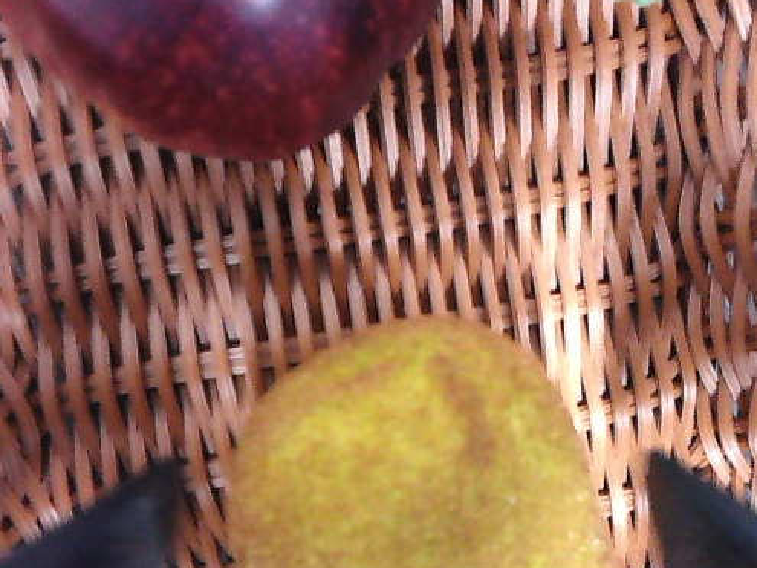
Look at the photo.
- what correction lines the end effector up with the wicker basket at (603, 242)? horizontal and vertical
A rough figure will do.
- 37 mm right, 34 mm up
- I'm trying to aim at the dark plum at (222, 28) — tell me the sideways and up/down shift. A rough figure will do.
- 22 mm left, 72 mm up
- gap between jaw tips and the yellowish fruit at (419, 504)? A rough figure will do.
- 30 mm
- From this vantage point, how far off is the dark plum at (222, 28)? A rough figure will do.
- 77 mm
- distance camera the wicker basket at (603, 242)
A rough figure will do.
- 139 mm
